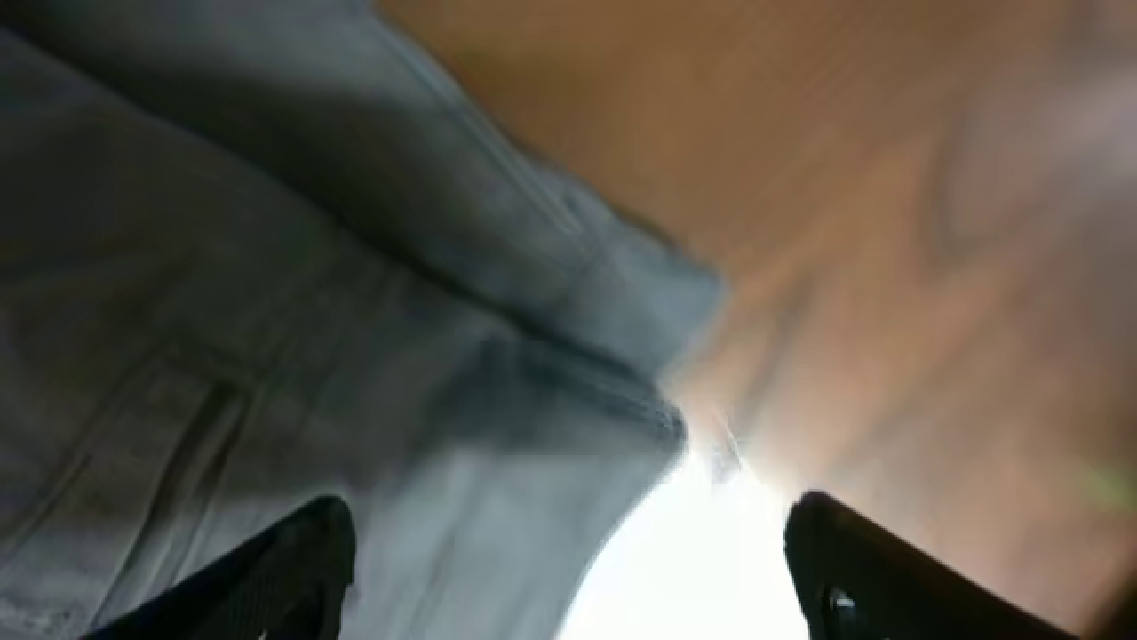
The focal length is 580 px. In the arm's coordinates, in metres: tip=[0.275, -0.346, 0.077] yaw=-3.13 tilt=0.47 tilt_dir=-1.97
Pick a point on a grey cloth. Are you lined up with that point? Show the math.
Grey cloth: at (333, 304)
Going straight down, the gripper lands at: (514, 421)
Gap right in the image ≈ -0.053 m
Gap up in the image ≈ 0.036 m
Image right, in the arm's axes = (cos(yaw), sin(yaw)) = (cos(-3.13), sin(-3.13)) = (-1.000, -0.012)
Image up, in the arm's axes = (-sin(yaw), cos(yaw)) = (0.012, -1.000)
Move = gap right × image right + gap up × image up = -0.053 × (-1.000, -0.012) + 0.036 × (0.012, -1.000) = (0.053, -0.035) m
Target = tip + move = (0.275, -0.346) + (0.053, -0.035) = (0.328, -0.381) m
Length of the move = √(0.053² + (-0.035)²) = 0.064 m
Lined up (within 0.02 m)? 0.064 ≥ 0.02, so no
